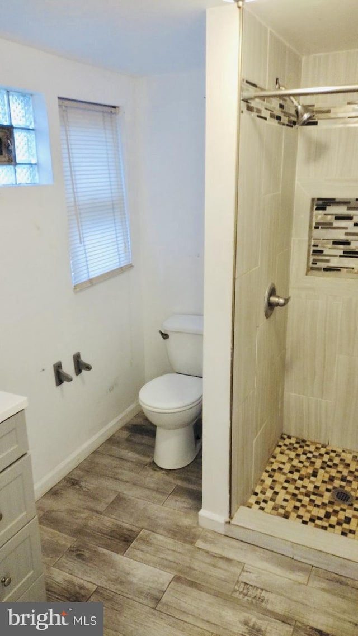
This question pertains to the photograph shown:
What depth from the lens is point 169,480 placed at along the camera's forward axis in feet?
8.55

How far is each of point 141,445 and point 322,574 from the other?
127 centimetres

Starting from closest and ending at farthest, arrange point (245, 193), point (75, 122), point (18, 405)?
point (18, 405)
point (245, 193)
point (75, 122)

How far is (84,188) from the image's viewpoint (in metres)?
2.62

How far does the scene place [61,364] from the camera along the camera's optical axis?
254 cm

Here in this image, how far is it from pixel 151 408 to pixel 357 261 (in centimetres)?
132

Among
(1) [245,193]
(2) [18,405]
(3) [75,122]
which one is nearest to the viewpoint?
(2) [18,405]

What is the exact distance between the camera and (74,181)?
253cm

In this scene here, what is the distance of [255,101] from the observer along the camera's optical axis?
6.20 ft

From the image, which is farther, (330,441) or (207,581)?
(330,441)

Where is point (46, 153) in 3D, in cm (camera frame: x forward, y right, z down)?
(231, -62, -77)

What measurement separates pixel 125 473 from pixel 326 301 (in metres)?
1.43

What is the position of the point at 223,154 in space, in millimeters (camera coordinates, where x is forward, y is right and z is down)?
(1797, 162, -598)

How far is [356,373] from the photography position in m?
2.67

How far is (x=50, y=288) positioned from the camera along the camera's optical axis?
2.40 metres

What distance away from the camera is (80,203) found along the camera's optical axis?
8.52 ft

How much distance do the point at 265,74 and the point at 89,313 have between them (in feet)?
4.84

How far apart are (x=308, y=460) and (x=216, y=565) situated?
880mm

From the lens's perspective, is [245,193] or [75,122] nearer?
[245,193]

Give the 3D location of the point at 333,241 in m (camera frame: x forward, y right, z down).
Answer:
(2.61, 0.82, -0.41)

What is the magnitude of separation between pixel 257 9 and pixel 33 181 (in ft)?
4.06

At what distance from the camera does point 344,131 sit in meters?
2.41

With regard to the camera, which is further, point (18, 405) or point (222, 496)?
point (222, 496)
